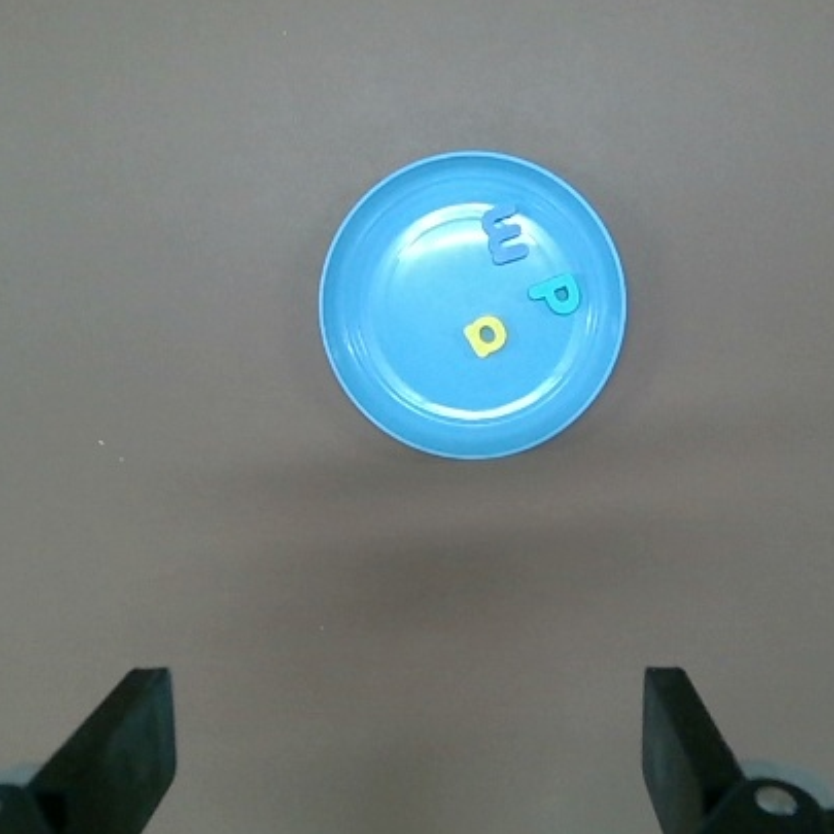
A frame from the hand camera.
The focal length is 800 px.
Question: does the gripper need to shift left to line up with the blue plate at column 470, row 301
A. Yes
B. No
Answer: B

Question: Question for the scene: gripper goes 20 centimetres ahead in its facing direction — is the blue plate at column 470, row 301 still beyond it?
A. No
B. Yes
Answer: B

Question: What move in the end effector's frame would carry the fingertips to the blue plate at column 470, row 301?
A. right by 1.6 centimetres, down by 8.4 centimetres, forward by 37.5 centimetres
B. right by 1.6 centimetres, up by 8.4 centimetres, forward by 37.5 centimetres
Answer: B

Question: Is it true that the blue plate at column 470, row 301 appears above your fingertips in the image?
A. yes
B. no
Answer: A

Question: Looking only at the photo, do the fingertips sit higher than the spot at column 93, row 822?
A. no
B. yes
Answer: B

